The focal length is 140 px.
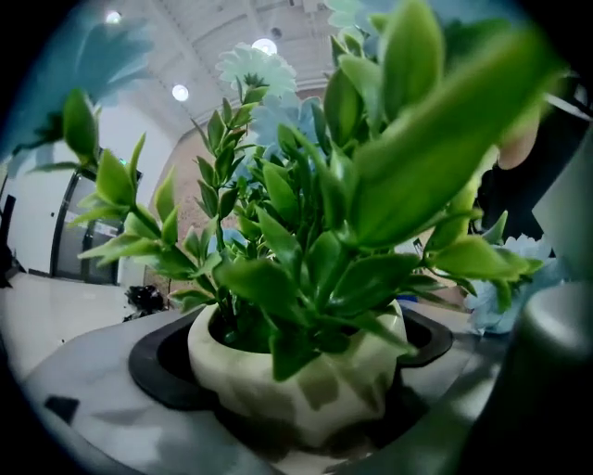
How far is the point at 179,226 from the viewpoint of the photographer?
96.89 inches
